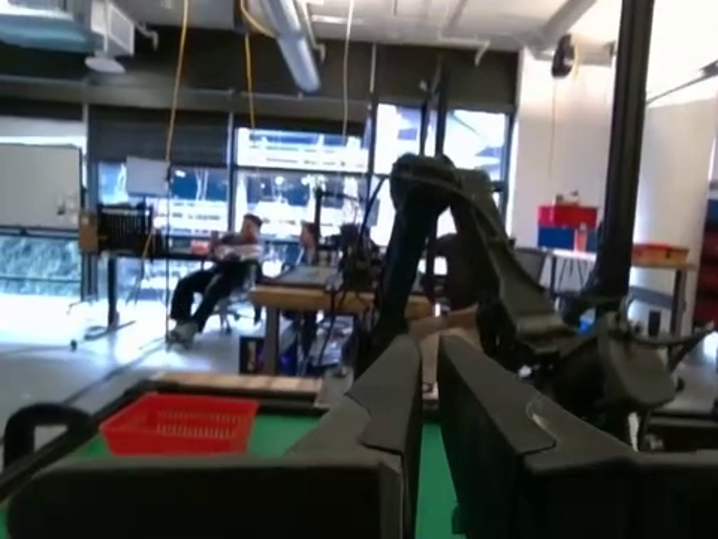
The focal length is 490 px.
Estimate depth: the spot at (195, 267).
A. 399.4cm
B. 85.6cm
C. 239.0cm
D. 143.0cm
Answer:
A. 399.4cm
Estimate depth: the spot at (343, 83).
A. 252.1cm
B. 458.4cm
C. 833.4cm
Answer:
B. 458.4cm
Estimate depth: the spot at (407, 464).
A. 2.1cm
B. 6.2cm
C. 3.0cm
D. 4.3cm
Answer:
B. 6.2cm
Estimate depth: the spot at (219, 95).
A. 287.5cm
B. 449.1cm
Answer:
B. 449.1cm
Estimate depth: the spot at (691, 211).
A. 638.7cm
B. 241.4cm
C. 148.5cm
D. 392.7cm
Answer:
D. 392.7cm
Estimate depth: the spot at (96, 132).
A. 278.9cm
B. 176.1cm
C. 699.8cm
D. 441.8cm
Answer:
D. 441.8cm
